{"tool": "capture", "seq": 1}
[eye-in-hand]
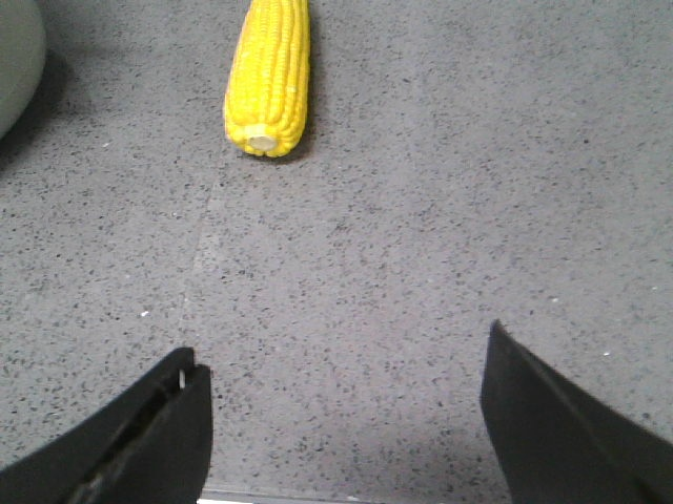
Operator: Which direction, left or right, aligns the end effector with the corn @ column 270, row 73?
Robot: left
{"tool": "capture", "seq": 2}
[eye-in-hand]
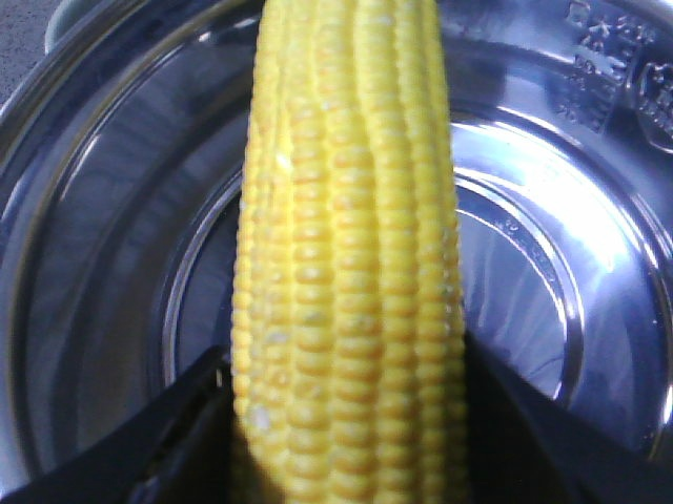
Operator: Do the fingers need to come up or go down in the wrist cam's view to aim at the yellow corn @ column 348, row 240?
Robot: up
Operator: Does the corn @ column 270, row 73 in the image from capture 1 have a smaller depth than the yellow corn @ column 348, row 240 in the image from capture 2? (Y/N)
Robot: N.
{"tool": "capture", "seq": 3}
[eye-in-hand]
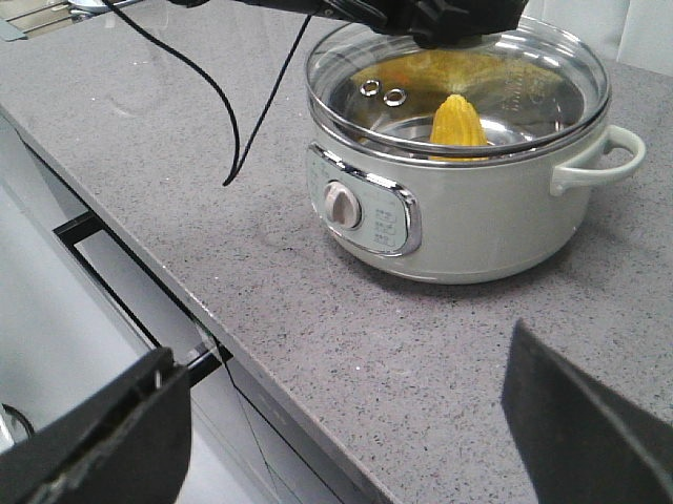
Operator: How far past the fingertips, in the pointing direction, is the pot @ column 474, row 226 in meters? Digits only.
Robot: 0.251
